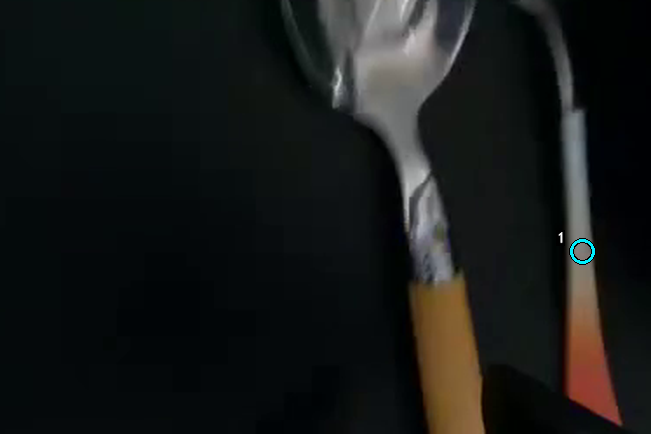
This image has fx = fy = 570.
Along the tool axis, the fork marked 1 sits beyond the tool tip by 0.05 m.
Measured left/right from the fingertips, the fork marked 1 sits 0.05 m to the right.
